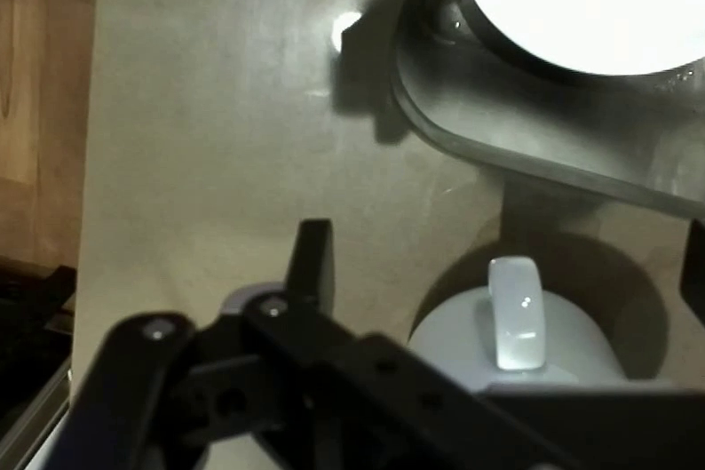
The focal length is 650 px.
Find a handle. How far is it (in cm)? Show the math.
Pixel: (515, 281)
Opposite edges: (511, 256), (524, 370)
Span in pixels = sqrt((524 - 511)^2 + (370 - 256)^2) = 115 px
Real span ≈ 3.1 cm
Distance = focal length * real span / span in pixels = 650 * 3.1 / 115 = 17.5 cm
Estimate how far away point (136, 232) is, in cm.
24.2
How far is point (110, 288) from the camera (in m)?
0.254
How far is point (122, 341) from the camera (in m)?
0.104
